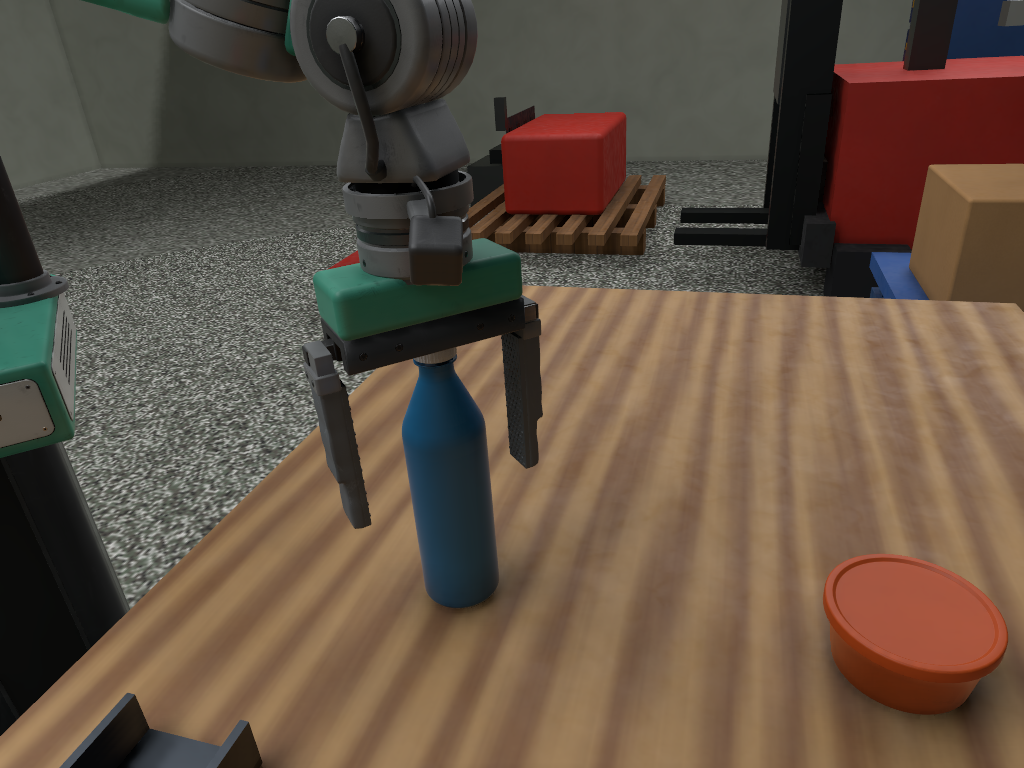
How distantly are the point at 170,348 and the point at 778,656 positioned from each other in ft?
11.02

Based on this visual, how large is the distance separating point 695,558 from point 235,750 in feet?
1.19

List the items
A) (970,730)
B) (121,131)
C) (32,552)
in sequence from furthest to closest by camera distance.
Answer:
(121,131)
(32,552)
(970,730)

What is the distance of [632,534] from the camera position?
0.61 meters

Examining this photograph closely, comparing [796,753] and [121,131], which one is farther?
[121,131]

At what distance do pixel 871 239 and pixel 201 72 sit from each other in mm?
7270

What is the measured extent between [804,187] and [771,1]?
3.69 metres

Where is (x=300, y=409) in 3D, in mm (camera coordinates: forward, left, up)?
(2691, 802, -97)

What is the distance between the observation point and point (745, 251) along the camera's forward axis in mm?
4099

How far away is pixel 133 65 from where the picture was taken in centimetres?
789.6

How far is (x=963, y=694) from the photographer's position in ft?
1.43

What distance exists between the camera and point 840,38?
5.95 metres

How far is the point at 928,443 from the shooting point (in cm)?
71.2

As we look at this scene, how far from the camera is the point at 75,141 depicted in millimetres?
8273

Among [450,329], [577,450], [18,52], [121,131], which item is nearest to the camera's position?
[450,329]

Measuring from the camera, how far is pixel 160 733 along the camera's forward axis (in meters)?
0.46

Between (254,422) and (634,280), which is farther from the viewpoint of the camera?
(634,280)

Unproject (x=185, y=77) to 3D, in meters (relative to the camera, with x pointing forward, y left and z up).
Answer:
(7.785, 3.580, 3.361)

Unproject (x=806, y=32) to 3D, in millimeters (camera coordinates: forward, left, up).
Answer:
(3004, -1246, 1487)

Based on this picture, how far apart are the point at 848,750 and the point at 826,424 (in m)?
0.40

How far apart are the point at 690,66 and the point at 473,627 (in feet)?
22.18

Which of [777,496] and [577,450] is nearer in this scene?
[777,496]

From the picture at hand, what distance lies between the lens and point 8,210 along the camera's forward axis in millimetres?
745
